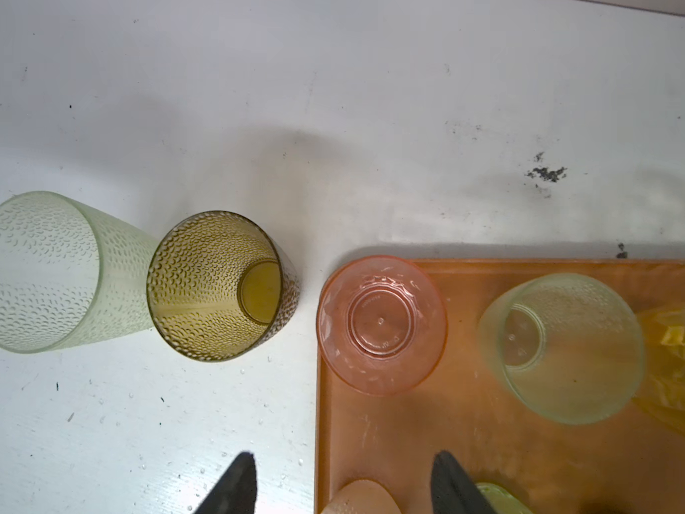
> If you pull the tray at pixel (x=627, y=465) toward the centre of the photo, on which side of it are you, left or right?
left
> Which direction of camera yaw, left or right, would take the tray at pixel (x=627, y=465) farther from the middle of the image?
left
